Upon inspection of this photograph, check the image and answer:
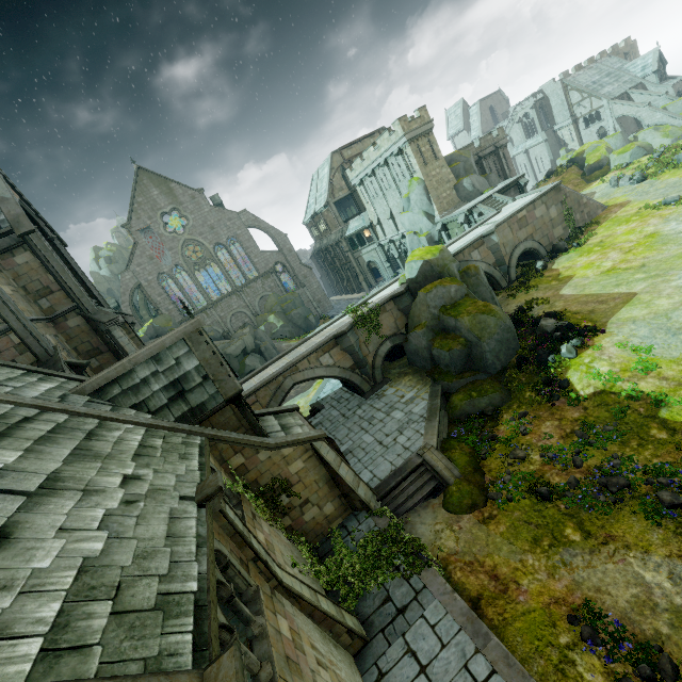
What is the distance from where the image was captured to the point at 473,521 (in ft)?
42.3

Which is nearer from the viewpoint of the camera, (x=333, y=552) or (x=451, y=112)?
(x=333, y=552)

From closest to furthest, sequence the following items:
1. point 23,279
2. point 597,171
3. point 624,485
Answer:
1. point 624,485
2. point 23,279
3. point 597,171

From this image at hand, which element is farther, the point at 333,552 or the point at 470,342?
the point at 470,342

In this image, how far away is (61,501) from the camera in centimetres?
652

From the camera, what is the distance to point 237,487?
11.8 metres

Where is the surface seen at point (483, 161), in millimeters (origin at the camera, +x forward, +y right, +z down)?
(41844, 17457, -22033)

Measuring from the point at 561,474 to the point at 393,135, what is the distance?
1415 inches

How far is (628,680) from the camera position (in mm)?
7527

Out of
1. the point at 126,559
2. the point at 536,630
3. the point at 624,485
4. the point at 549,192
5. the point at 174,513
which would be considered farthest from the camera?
the point at 549,192

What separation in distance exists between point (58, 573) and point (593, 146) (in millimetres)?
61449

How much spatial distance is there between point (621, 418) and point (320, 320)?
44288 mm

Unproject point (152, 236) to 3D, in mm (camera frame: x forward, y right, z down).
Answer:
(47094, -25975, -14496)

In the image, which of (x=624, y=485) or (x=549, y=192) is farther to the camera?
(x=549, y=192)

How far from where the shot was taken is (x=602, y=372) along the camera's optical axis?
49.2ft

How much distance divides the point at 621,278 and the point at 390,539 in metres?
19.9

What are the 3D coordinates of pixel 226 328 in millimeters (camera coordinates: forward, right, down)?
(51188, -17196, -1840)

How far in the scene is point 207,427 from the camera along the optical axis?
41.5 ft

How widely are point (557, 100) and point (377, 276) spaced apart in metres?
45.3

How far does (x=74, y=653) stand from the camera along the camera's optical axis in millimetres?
3996

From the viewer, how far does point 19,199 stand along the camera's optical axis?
1759cm

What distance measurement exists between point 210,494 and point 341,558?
756 centimetres

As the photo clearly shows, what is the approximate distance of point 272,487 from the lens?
1327cm
